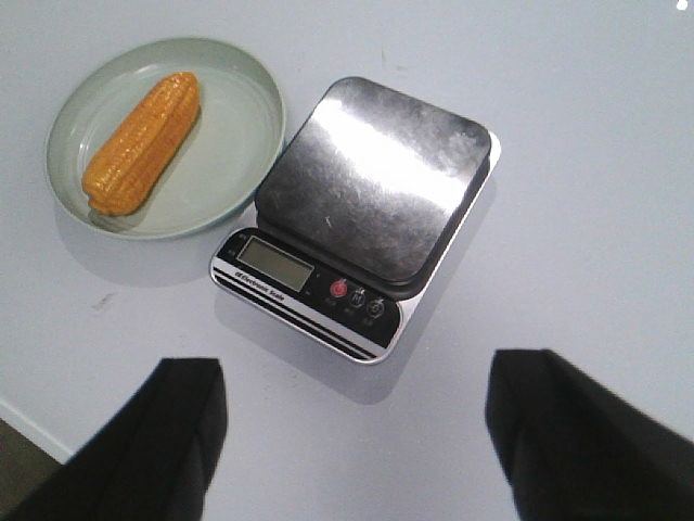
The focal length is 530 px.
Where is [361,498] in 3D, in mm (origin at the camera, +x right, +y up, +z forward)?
(11, -155, 333)

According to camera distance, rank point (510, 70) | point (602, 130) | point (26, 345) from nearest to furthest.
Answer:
point (26, 345), point (602, 130), point (510, 70)

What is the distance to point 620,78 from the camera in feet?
1.488

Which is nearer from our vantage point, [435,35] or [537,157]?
[537,157]

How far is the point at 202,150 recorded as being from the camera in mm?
449

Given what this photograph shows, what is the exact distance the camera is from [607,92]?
448 millimetres

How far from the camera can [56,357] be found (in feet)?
1.279

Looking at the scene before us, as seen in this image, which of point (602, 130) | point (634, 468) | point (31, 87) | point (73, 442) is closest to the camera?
point (634, 468)

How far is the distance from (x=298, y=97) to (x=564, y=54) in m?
0.235

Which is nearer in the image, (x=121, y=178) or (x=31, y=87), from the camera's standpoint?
(x=121, y=178)

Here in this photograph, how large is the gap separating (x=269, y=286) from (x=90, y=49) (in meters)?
0.328

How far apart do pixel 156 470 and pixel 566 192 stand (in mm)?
390

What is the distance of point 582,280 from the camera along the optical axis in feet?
1.247

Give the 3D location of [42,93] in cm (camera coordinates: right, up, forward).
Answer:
(-28.1, 14.4, 50.3)

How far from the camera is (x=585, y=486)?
7.5 centimetres

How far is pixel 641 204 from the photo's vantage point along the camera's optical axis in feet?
1.319

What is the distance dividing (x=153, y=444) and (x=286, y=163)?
1.051 feet

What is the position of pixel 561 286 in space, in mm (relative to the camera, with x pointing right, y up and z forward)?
(154, -27, 380)

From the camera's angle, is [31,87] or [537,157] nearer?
[537,157]

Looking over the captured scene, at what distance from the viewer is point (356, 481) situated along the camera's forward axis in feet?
1.105

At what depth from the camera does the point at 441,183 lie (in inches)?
14.89

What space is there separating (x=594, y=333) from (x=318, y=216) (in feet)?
0.671

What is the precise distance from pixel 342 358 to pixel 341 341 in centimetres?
2.5
